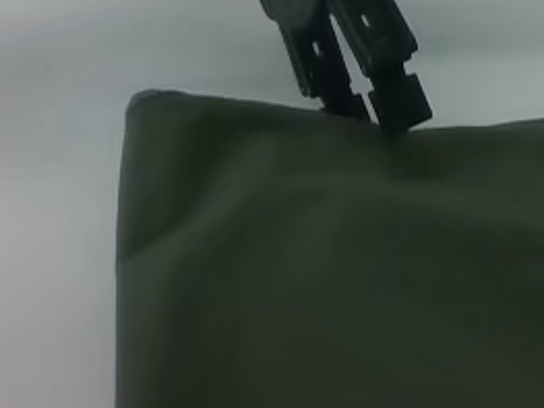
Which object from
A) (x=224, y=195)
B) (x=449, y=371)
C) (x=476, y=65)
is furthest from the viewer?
(x=476, y=65)

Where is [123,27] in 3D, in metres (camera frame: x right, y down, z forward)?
(-0.080, -0.094, 0.678)

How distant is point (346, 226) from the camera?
462 mm

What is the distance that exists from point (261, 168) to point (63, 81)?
0.156 metres

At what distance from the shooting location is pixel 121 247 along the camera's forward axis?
17.89 inches

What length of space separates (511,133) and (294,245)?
133mm

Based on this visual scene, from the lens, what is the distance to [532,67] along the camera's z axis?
2.079 feet

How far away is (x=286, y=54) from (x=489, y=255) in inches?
9.14

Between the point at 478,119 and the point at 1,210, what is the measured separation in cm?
21.8

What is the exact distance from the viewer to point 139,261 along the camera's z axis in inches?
17.44

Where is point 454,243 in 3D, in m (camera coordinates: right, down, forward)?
(0.066, 0.015, 0.454)

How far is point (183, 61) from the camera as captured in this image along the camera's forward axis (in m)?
0.639

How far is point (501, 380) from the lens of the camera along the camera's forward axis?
39.1cm

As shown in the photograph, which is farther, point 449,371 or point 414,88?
point 414,88

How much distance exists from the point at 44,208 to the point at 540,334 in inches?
8.16

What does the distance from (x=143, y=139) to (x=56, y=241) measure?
0.057 metres

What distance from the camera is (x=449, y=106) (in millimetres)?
592

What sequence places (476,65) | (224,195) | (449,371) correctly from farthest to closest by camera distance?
(476,65)
(224,195)
(449,371)

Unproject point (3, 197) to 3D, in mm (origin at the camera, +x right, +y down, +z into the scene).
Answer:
(-106, -3, 516)

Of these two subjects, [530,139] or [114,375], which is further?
[530,139]

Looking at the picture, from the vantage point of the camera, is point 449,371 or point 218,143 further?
point 218,143

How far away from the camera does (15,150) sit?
0.553 metres

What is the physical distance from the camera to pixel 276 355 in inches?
15.84
